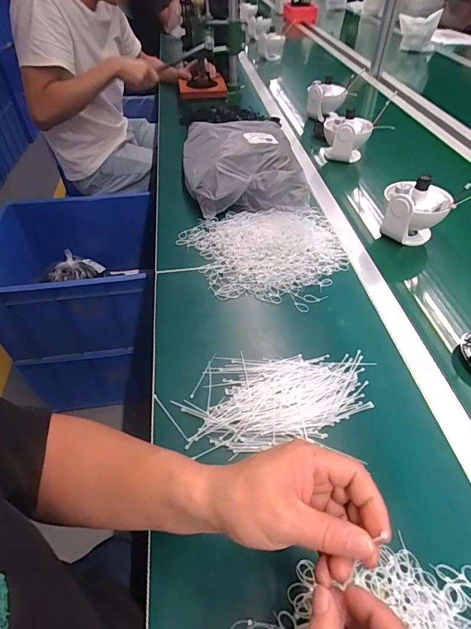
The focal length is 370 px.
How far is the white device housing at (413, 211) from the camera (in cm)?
69.7
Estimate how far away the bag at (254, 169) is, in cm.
84.5
